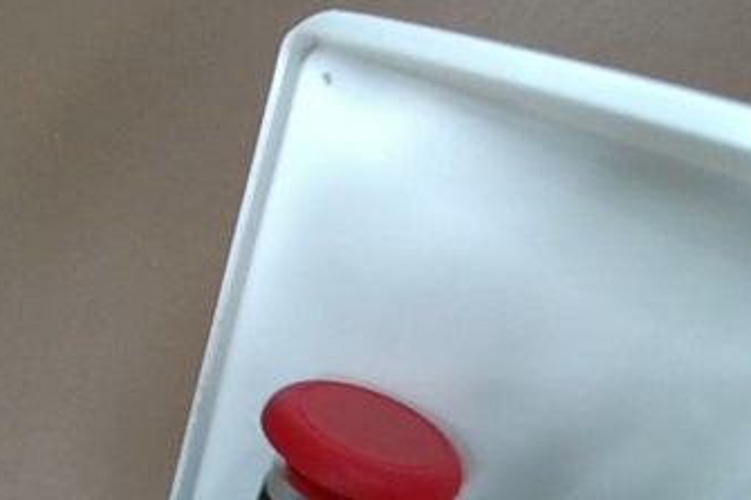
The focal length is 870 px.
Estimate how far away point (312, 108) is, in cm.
16.3
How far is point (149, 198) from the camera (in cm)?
32.3
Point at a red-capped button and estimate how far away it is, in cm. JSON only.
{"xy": [364, 456], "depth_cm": 15.2}
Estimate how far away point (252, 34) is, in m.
0.304
